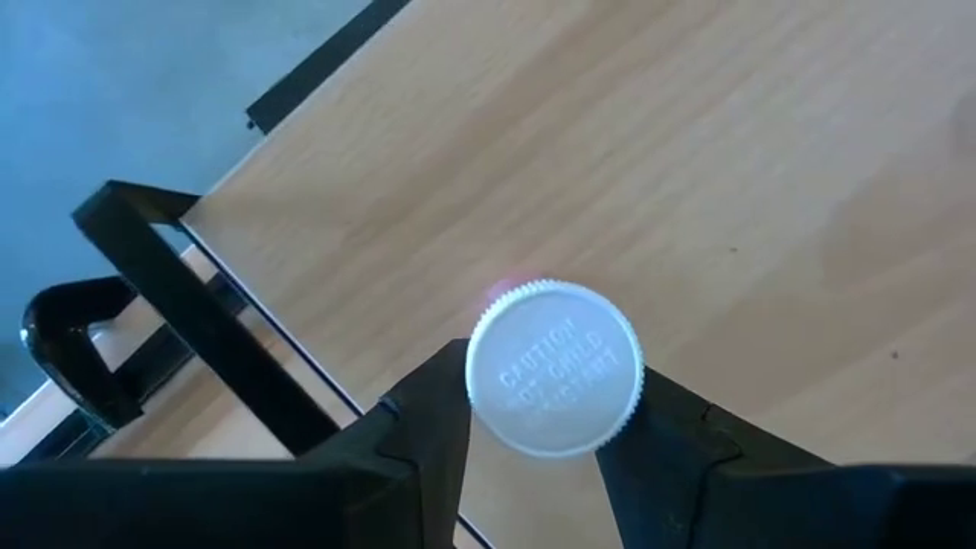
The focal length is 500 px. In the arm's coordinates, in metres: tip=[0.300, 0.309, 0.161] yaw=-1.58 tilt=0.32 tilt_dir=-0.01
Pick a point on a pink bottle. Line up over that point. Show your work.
Pink bottle: at (552, 368)
Spot straight below the gripper: (536, 364)
Gap right in the image ≈ -0.001 m
Gap up in the image ≈ 0.006 m
Image right, in the arm's axes = (cos(yaw), sin(yaw)) = (cos(-1.58), sin(-1.58)) = (-0.009, -1.000)
Image up, in the arm's axes = (-sin(yaw), cos(yaw)) = (1.000, -0.009)
Move = gap right * image right + gap up * image up = -0.001 * (-0.009, -1.000) + 0.006 * (1.000, -0.009) = (0.006, 0.001) m
Target = tip + move = (0.300, 0.309) + (0.006, 0.001) = (0.306, 0.310) m
Distance to move = sqrt(0.006^2 + 0.001^2) = 0.006 m
Lined up to begin with (within 0.02 m)? 0.006 < 0.02, so yes
